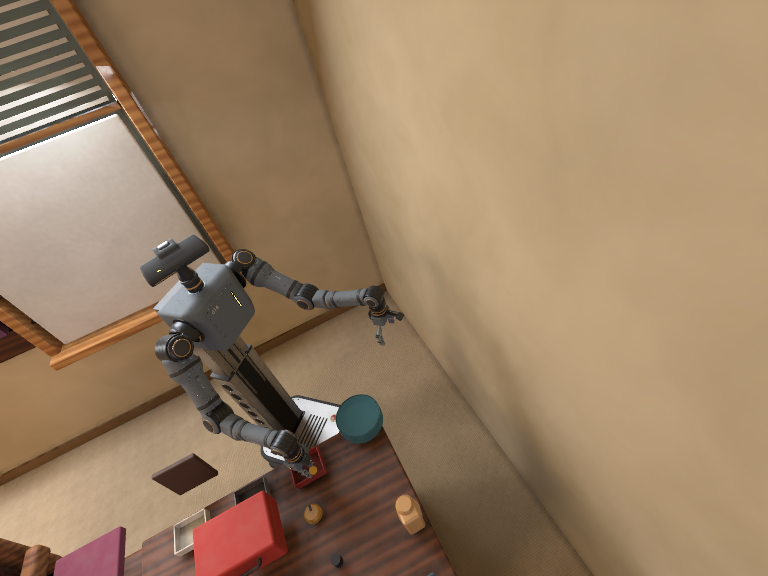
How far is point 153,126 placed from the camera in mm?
1962

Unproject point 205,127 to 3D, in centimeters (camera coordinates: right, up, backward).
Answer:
(-94.3, 84.8, -210.3)

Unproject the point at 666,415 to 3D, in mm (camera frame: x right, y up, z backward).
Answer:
(589, -266, -830)

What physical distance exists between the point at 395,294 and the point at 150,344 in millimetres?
1747

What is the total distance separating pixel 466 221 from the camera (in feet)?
4.22

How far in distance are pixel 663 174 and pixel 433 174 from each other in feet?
2.74

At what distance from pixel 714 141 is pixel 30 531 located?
3.79 metres

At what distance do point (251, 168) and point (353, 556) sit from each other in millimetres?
1994

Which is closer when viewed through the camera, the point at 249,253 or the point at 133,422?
the point at 249,253

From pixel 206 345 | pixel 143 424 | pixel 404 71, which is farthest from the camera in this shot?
pixel 143 424

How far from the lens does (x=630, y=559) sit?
1.33 meters

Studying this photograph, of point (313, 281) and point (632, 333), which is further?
point (313, 281)

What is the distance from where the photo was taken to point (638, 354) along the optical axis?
2.699ft

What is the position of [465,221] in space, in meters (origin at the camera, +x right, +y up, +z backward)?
(0.265, 0.216, -1.294)

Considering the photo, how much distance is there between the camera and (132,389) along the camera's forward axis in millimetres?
2865

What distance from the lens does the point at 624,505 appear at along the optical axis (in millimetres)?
1191

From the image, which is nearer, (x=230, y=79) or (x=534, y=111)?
(x=534, y=111)

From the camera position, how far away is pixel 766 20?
40.8 cm

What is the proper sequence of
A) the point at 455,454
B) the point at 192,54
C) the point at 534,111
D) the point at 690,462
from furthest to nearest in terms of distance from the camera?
the point at 455,454, the point at 192,54, the point at 690,462, the point at 534,111

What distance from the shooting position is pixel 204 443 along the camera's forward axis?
2.71 m

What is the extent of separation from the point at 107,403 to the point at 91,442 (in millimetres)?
370

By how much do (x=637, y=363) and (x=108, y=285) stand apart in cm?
254.8

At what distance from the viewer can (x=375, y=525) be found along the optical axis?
1324 mm
